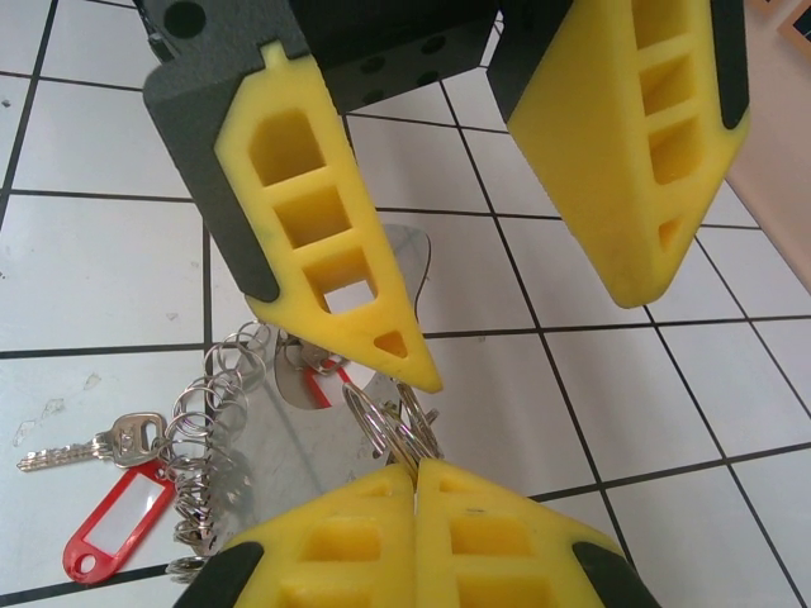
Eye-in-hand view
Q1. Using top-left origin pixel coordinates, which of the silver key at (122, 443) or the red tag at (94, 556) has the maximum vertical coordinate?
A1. the red tag

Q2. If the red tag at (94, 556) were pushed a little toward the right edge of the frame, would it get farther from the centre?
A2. no

